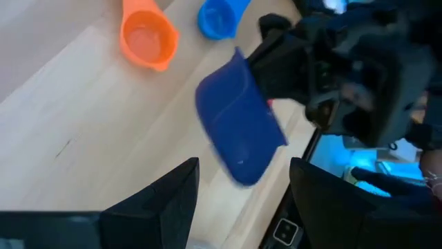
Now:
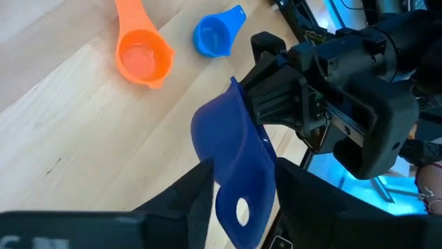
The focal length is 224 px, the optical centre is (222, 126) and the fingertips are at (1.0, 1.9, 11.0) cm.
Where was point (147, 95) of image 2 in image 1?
[153, 77]
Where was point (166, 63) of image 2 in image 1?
[171, 45]
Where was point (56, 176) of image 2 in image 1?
[66, 159]
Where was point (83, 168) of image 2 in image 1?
[92, 150]
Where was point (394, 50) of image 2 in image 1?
[407, 20]
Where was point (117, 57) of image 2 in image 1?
[121, 38]
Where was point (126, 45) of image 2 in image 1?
[130, 27]
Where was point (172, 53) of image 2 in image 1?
[176, 35]
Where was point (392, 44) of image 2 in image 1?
[405, 15]
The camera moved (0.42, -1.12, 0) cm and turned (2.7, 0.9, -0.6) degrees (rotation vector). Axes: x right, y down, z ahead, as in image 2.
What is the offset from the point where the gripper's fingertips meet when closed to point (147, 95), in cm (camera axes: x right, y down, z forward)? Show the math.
In image 1: (153, 77)
Lens distortion: small
With the camera's turn undone = (153, 77) rotated by (-2.7, -0.9, 0.6) degrees = (150, 87)
Disparity in y = 87 - 95 = -8 px, too small to triangulate
Depth by eye ≈ 33.3 cm
Right of the camera = (x - centre x) × depth / focal length = (147 - 222) × 33.3 / 224 = -11.1 cm
Down from the camera = (y - centre y) × depth / focal length = (95 - 126) × 33.3 / 224 = -4.6 cm
Offset = (right, down, depth) - fingertips = (-11.1, -4.6, 33.3) - (1.0, 1.9, 11.0) = (-12.1, -6.5, 22.3) cm
Is that point where the fingertips would close? no
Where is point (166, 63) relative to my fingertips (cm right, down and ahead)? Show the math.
In image 1: (171, 45)
Lens distortion: small
With the camera's turn undone = (171, 45) rotated by (-2.7, -0.9, 0.6) degrees = (169, 56)
Disparity in y = 56 - 63 = -7 px, too small to triangulate
Depth by eye ≈ 31.8 cm
Right of the camera = (x - centre x) × depth / focal length = (166 - 222) × 31.8 / 224 = -8.0 cm
Down from the camera = (y - centre y) × depth / focal length = (63 - 126) × 31.8 / 224 = -8.9 cm
Offset = (right, down, depth) - fingertips = (-8.0, -8.9, 31.8) - (1.0, 1.9, 11.0) = (-9.0, -10.8, 20.8) cm
Is that point where the fingertips would close? no
